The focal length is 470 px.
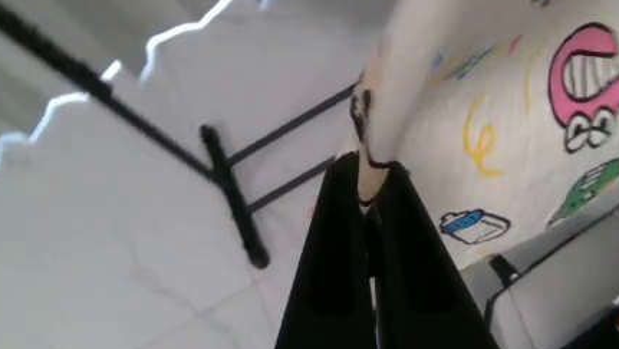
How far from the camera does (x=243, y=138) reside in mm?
1204

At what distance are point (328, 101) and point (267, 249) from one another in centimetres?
39.0

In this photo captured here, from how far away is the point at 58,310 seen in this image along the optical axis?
116.7cm

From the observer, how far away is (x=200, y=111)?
127.8cm

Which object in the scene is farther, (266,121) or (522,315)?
(266,121)

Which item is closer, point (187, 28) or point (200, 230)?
point (200, 230)

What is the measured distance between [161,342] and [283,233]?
1.216 ft

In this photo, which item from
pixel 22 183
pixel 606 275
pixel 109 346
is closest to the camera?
pixel 606 275

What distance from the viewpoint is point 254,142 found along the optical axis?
118.4 cm

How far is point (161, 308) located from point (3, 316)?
461mm

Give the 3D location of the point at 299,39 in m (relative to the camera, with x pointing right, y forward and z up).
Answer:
(-0.026, 1.267, 0.365)

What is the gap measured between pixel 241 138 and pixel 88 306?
0.559 metres

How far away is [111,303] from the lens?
1.131 metres

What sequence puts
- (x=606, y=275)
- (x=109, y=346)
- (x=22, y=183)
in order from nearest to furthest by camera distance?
(x=606, y=275)
(x=109, y=346)
(x=22, y=183)

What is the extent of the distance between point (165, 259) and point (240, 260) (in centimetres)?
19.7

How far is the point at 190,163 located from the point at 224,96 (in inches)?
14.24

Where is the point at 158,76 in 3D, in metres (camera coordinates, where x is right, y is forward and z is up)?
(-0.437, 1.366, 0.283)

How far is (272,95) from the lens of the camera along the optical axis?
4.026 ft

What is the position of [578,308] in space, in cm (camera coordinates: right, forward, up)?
(36.7, 62.0, -18.3)

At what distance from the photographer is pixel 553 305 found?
2.069 feet

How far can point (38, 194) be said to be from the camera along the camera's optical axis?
1.322m

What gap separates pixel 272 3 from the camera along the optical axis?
1.342 m

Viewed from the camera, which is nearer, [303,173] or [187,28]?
[303,173]
